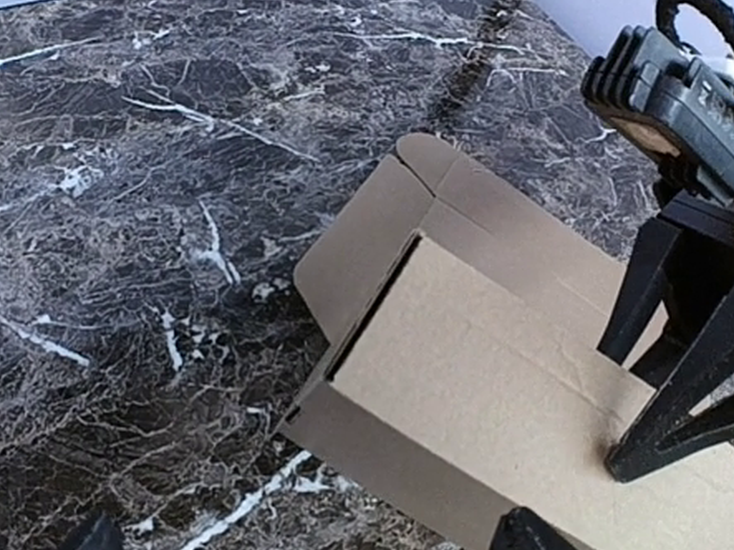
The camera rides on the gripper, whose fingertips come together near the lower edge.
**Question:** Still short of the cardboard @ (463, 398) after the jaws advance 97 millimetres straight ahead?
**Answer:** No.

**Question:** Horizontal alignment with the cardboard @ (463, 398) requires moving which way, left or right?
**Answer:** right

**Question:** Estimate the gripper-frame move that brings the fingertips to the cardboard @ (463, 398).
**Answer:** Right: 46 millimetres; down: 23 millimetres; forward: 69 millimetres.

